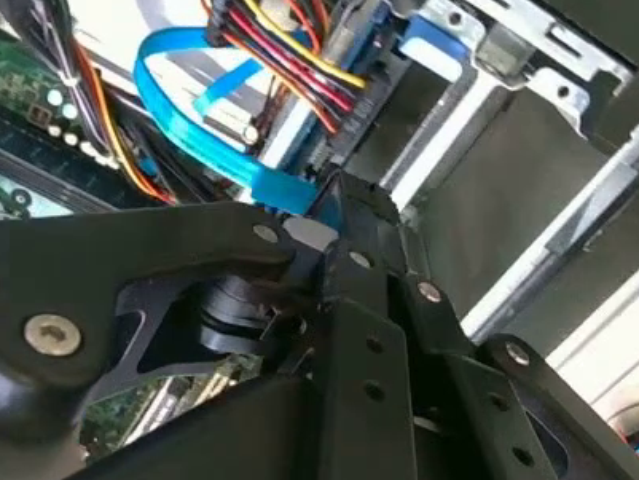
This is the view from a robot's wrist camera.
Prompt: From the camera, how far is the disk at <437, 27>, in centimetres? Number only.
Response: 16.5

Prompt: With pixel <244, 479> as zero, what's the depth of pixel <431, 21>, in centimetres? Number only.
Response: 9.3

Prompt: Which one is less deep in the scene, pixel <612, 404> or pixel <67, 72>?
Response: pixel <67, 72>

Prompt: Is pixel <69, 345> in front of pixel <542, 235>, as seen from the camera?
Response: yep

Prompt: If I'm looking through this camera, how far away is pixel <386, 104>, in centimetres? Number only.
Response: 18.1

